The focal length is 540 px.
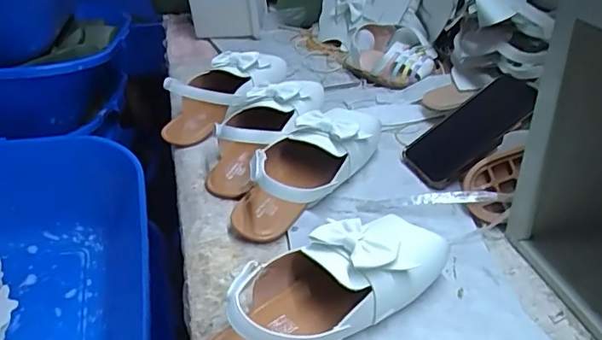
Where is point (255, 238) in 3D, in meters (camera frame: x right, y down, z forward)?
(-0.043, 0.064, 0.503)

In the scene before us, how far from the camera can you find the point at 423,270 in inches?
16.34

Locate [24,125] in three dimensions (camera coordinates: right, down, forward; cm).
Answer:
(-48.4, -7.8, 93.9)

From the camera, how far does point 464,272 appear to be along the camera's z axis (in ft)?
1.51

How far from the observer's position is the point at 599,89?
41.9cm

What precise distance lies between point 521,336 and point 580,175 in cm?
15.2

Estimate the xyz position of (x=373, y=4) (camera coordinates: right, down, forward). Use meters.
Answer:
(0.109, -0.247, 0.805)

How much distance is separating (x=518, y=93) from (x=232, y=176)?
12.26 inches

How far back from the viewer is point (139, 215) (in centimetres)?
94.2

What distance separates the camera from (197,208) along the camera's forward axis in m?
0.55

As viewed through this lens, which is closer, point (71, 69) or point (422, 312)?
point (422, 312)

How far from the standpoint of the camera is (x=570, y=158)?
17.90 inches

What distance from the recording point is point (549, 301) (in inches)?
17.32

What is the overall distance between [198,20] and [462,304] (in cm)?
65.1

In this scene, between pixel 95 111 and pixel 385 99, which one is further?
pixel 95 111

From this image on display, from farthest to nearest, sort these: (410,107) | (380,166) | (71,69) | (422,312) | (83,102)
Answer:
(83,102), (71,69), (410,107), (380,166), (422,312)

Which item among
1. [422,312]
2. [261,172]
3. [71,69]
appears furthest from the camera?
[71,69]

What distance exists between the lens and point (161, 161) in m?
1.28

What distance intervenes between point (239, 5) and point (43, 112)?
0.38 meters

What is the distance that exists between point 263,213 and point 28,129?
625 millimetres

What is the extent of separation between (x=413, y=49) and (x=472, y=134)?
0.22 metres

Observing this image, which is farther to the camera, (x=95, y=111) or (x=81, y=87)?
(x=95, y=111)

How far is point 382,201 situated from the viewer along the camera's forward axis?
0.53 m
